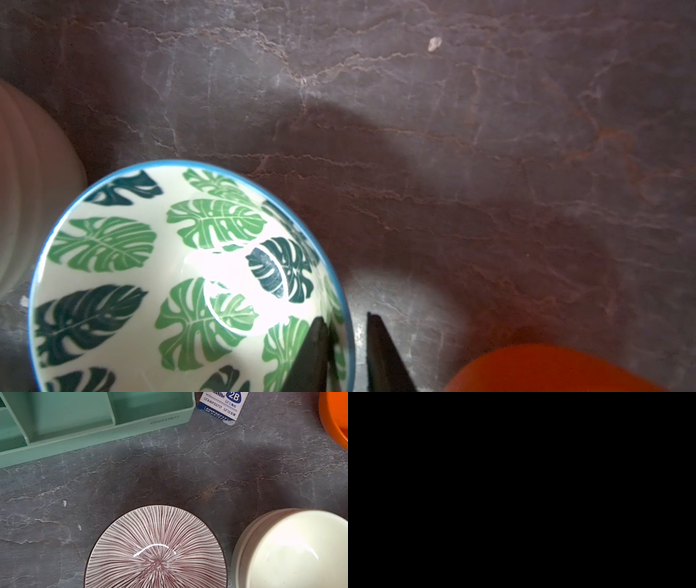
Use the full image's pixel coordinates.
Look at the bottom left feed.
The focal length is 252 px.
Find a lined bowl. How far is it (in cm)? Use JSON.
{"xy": [156, 579], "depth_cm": 24.3}
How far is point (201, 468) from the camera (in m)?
0.29
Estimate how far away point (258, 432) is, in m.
0.31
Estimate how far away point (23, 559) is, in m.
0.26
